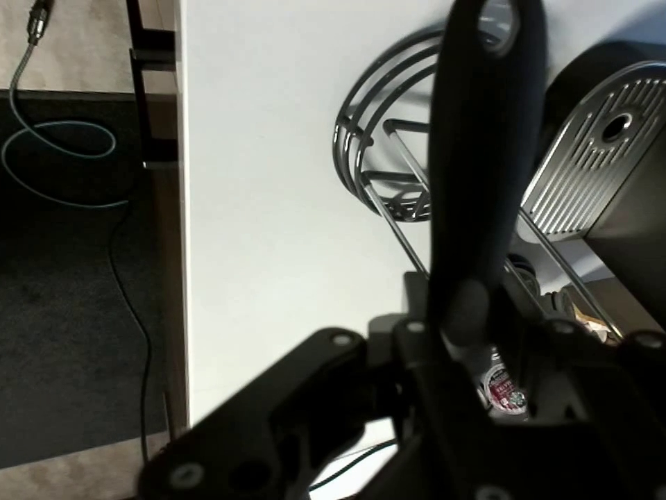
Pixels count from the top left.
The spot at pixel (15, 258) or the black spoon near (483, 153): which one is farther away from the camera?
That's the spot at pixel (15, 258).

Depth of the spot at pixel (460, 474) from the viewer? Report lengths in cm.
Roughly 7.1 centimetres from the viewpoint.

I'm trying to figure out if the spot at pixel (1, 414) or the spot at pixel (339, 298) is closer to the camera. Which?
The spot at pixel (339, 298) is nearer.

